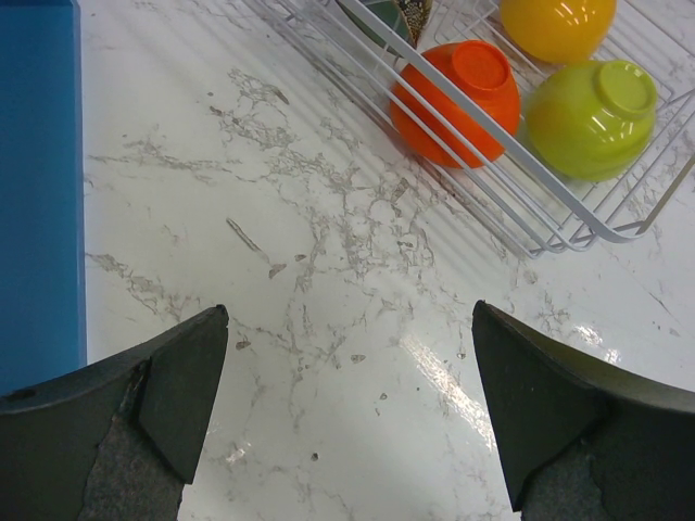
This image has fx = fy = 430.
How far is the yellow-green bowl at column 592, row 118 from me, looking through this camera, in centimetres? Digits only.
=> 32.9
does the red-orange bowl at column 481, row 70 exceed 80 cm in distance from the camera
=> No.
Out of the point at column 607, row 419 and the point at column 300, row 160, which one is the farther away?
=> point at column 300, row 160
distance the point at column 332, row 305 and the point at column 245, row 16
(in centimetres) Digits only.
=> 29.1
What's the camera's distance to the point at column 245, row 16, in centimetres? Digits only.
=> 40.3
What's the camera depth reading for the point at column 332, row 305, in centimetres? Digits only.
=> 33.0
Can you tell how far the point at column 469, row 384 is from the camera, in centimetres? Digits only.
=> 32.7
